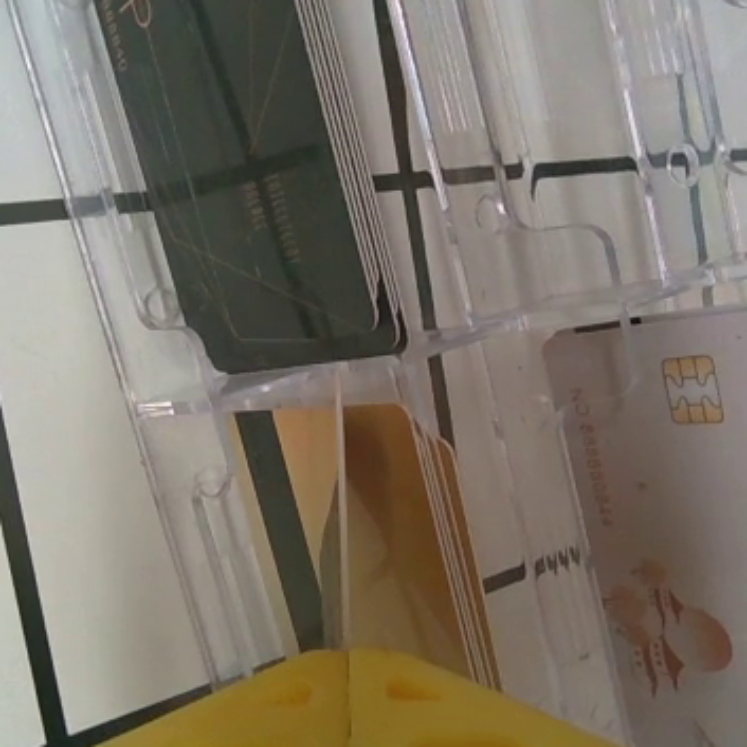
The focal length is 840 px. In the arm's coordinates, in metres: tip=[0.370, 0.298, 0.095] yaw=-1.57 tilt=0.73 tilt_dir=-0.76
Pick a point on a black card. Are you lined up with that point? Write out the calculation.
Black card: pixel (227, 130)
Where the gripper would land if lowered straight down: (129, 587)
Offset right in the image ~ 0.007 m
Offset up in the image ~ 0.080 m
Image right, in the arm's axes = (cos(yaw), sin(yaw)) = (cos(-1.57), sin(-1.57)) = (0.001, -1.000)
Image up, in the arm's axes = (-sin(yaw), cos(yaw)) = (1.000, 0.001)
Move = offset right * image right + offset up * image up = 0.007 * (0.001, -1.000) + 0.080 * (1.000, 0.001) = (0.080, -0.007) m
Target = tip + move = (0.370, 0.298) + (0.080, -0.007) = (0.450, 0.291) m
Distance to move = sqrt(0.080**2 + (-0.007)**2) = 0.080 m
Lined up (within 0.02 m)? 0.080 >= 0.02, so no
